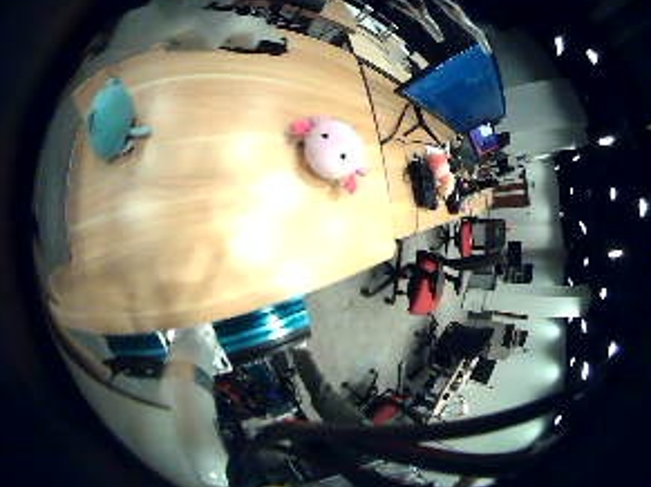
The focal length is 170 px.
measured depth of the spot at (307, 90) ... 0.309 metres
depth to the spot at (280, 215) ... 0.314 metres
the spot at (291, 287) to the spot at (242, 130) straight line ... 0.323 metres
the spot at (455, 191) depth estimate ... 0.780 metres
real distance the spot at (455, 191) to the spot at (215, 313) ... 1.165 metres
